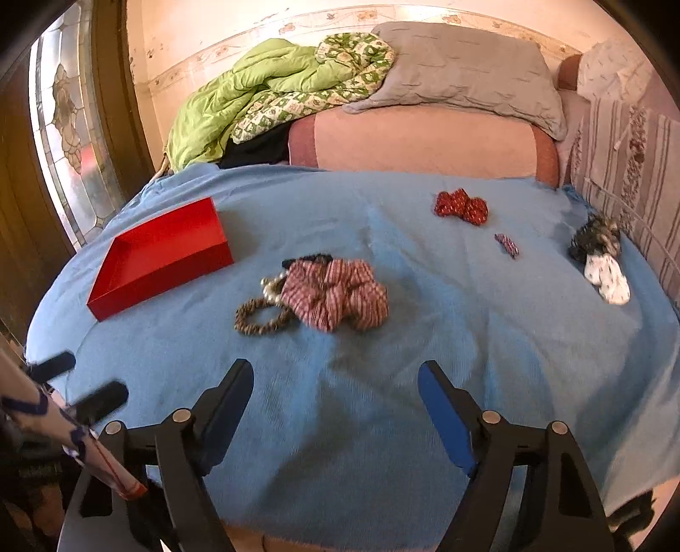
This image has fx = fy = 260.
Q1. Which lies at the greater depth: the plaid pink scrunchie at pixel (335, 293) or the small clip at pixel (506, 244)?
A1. The small clip.

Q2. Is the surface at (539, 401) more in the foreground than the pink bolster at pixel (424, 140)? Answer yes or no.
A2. Yes.

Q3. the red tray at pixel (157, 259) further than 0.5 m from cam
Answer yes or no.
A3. No.

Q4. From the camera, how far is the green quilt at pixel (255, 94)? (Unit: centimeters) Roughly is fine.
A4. 65 cm.

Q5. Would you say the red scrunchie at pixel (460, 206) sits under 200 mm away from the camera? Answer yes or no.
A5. No.

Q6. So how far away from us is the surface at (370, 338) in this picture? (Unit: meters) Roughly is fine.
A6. 0.22 m.

